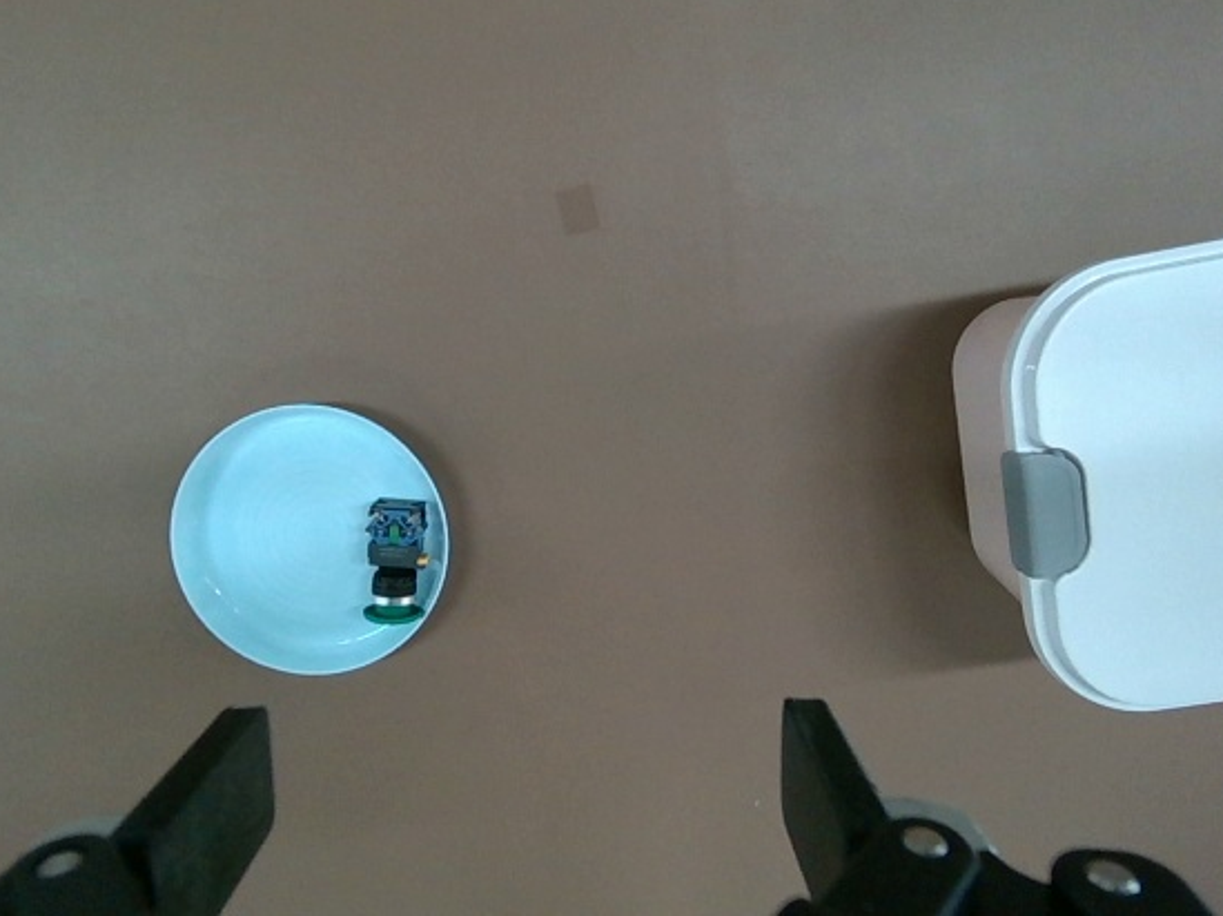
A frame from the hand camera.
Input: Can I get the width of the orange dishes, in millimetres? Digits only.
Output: not found
Input: Locate a light blue plate and estimate the distance from the camera (millimetres).
Output: column 259, row 536, 585 mm
